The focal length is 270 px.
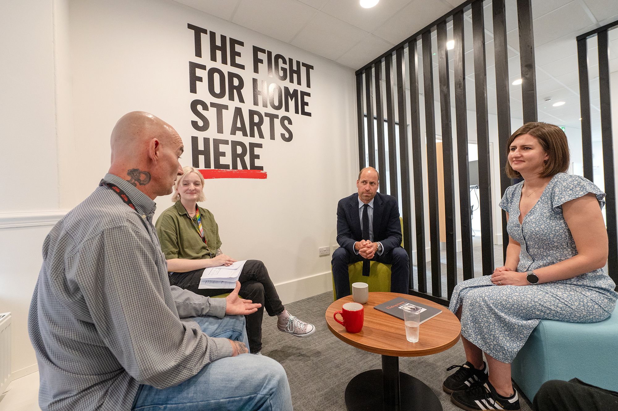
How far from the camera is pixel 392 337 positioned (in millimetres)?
1209

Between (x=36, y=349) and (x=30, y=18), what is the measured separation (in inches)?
79.9

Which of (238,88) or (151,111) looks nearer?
(151,111)

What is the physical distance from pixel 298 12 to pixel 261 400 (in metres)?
2.99

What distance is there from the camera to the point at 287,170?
3.05 meters

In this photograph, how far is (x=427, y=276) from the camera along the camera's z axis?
396 cm

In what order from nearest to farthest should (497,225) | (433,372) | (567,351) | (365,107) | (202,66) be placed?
1. (567,351)
2. (433,372)
3. (202,66)
4. (365,107)
5. (497,225)

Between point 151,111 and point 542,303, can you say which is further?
point 151,111

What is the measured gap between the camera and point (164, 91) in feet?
7.75

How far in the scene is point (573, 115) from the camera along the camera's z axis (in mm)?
6195

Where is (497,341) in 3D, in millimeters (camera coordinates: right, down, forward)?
(927, 666, 1335)

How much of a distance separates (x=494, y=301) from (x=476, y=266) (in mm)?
3382

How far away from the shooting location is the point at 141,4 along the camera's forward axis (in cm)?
229

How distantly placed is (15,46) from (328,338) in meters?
2.83

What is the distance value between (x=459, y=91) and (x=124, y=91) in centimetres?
291

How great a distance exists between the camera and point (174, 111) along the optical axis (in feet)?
7.86

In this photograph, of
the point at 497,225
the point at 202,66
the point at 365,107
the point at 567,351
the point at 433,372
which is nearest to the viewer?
the point at 567,351

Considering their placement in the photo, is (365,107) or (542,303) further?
(365,107)

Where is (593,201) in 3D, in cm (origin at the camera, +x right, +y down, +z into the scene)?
(140, -2, 134)

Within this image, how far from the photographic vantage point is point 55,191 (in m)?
1.73

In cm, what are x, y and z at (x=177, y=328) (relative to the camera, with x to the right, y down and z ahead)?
(-39, 36, 81)

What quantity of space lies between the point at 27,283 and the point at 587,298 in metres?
3.02

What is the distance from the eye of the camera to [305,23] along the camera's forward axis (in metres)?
2.75
